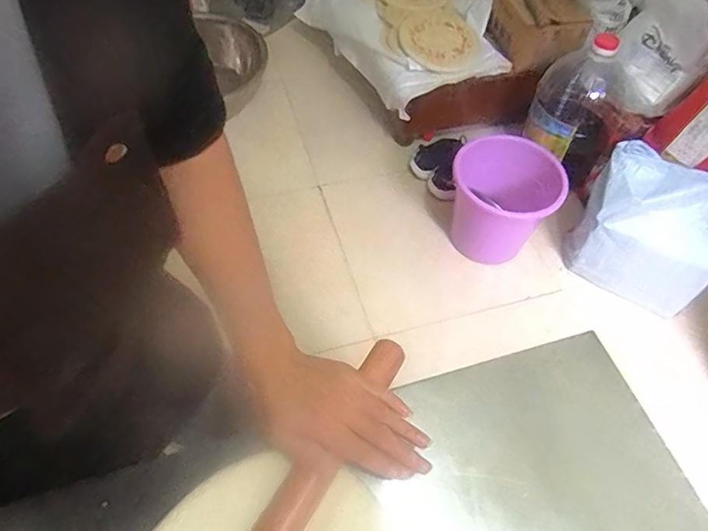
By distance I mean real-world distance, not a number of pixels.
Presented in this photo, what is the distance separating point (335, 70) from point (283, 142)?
0.471 m

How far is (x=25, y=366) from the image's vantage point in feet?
1.119

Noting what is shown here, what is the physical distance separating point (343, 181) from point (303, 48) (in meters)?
0.808

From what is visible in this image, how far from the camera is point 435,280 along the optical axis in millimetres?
1518

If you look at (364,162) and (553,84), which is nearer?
(553,84)

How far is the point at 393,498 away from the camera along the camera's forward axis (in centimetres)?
47.1

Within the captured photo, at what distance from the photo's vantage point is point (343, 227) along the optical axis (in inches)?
63.39

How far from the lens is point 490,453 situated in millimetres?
486

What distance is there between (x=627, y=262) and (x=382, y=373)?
3.932 feet

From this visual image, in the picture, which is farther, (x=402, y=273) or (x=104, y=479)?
(x=402, y=273)

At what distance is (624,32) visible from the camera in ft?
5.026

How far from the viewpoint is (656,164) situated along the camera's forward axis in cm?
129.7

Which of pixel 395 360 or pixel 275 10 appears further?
pixel 275 10

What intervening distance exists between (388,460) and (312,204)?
1293 mm

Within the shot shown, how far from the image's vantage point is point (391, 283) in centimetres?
150.0

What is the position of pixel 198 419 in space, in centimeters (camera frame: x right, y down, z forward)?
(-13.8, 13.7, 46.2)

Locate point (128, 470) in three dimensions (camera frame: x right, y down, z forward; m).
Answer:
(-0.199, 0.181, 0.458)

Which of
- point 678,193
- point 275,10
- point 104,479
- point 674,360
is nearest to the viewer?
point 104,479

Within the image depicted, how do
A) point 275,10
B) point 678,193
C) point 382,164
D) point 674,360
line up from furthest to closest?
point 275,10 > point 382,164 > point 674,360 > point 678,193

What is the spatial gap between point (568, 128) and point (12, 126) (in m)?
1.574

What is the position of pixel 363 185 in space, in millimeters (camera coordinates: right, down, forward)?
(33, -272, 1738)

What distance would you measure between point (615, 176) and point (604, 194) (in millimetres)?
64

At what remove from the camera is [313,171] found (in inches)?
67.92
